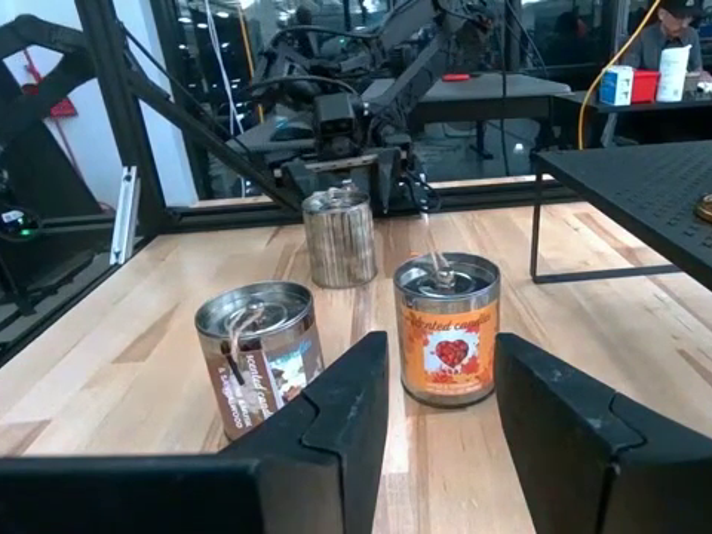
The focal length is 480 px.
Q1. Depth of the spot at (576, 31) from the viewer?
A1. around 257.9 centimeters

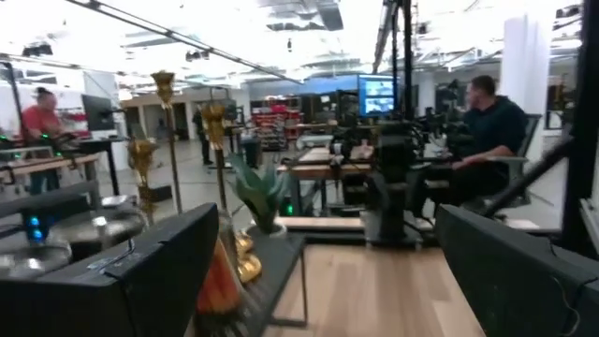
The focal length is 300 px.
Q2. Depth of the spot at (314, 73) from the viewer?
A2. around 492.8 centimeters

